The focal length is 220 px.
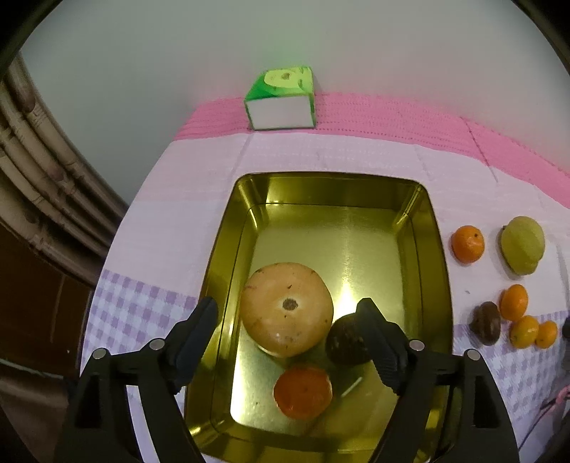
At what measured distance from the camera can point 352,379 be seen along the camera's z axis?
14.4 cm

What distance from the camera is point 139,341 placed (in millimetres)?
175

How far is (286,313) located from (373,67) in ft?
1.341

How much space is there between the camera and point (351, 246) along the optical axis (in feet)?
0.648

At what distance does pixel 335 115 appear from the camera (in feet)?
1.000

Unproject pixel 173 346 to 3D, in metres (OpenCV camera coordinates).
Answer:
(-0.043, 0.041, 0.069)

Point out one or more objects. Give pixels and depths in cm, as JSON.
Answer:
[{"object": "gold tin", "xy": [436, 249], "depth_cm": 14.3}]

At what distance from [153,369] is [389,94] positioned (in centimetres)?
47.7

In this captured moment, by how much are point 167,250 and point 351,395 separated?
0.762ft

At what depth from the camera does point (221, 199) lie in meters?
0.244

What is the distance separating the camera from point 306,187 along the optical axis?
0.649ft

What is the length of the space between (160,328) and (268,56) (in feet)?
1.453

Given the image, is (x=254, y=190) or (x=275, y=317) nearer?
(x=275, y=317)

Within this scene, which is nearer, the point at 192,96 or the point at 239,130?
the point at 239,130

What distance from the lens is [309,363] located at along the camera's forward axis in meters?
0.156

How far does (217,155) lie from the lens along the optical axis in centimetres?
28.8

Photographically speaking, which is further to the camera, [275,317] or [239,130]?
[239,130]

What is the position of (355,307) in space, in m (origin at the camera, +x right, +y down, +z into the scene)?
(0.059, 0.056, 0.172)
